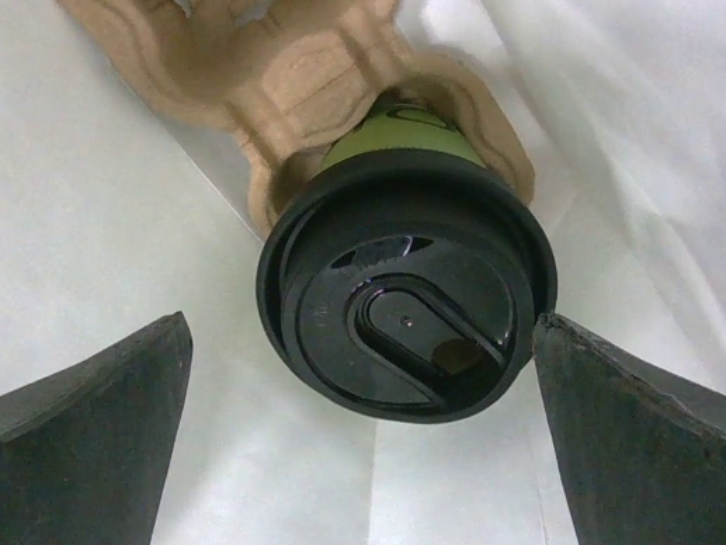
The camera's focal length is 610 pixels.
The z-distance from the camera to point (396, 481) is fourteen inches.
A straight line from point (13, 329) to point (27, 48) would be five inches long.
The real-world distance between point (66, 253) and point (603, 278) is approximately eleven inches.
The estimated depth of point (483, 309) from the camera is seven inches.
